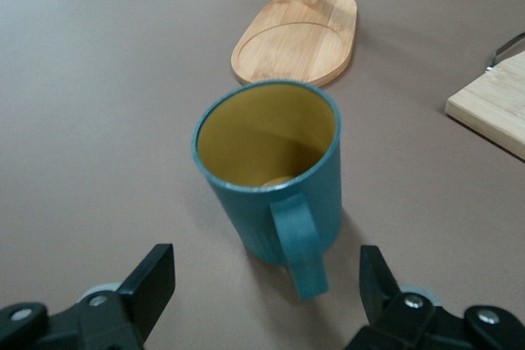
Distance from the claw tips to the cup seen at <268, 176> is estimated at 0.115 meters.
